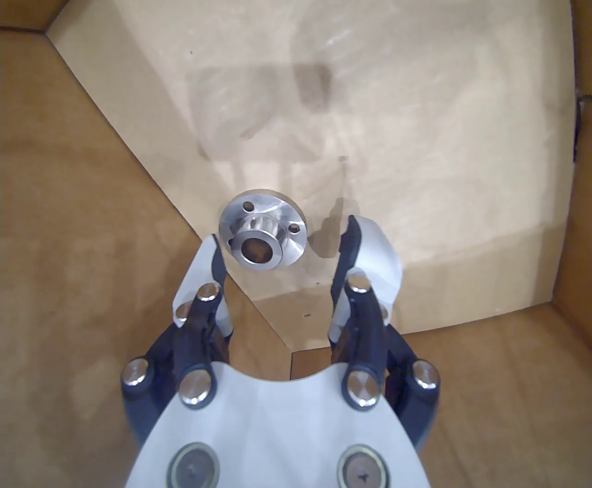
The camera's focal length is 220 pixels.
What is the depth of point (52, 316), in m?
0.072
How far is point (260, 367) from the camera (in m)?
0.168
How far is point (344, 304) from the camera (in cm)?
8.5
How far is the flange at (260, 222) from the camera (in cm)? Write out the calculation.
Real size ~ 4.6 cm
Edge pixels: (254, 190), (270, 269)
Apparent size = sqrt((270 - 254)**2 + (269 - 190)**2) = 81 px
Depth = focal length * real size / apparent size = 220 * 4.6 / 81 = 12.5 cm
